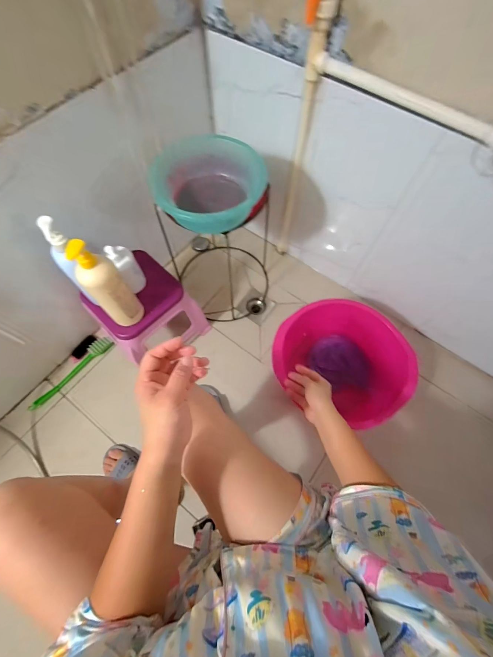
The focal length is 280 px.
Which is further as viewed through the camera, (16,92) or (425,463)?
(425,463)

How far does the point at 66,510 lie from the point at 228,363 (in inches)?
26.08

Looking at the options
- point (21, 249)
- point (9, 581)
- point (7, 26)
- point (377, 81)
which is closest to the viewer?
point (9, 581)

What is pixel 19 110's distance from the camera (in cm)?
55.7

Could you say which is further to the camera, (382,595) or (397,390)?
(397,390)

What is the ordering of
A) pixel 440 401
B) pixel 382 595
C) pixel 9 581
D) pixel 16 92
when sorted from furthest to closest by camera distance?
pixel 440 401 > pixel 16 92 > pixel 9 581 > pixel 382 595

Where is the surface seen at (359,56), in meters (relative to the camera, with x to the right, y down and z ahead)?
(0.240, -0.575, 0.604)

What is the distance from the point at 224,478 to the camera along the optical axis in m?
0.404

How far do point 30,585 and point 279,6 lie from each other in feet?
3.764

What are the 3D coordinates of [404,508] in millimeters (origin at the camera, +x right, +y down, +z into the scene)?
(219, 250, 374)

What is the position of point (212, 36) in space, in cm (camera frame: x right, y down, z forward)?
(-8.8, -76.9, 75.7)

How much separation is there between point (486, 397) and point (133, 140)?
1373 millimetres

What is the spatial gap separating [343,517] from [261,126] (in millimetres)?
1093

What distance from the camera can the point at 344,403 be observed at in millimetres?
937

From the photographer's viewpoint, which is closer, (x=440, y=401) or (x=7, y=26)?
(x=7, y=26)

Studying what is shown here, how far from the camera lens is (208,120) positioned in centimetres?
94.7

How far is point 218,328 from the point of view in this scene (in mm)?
1065

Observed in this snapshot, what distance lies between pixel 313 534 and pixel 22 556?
401 millimetres

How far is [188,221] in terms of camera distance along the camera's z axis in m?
0.600

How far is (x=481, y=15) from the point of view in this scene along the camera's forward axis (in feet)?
1.756

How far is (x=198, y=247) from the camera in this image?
4.111 ft

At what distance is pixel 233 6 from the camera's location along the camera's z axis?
69.1cm

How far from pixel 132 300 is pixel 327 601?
0.655 metres
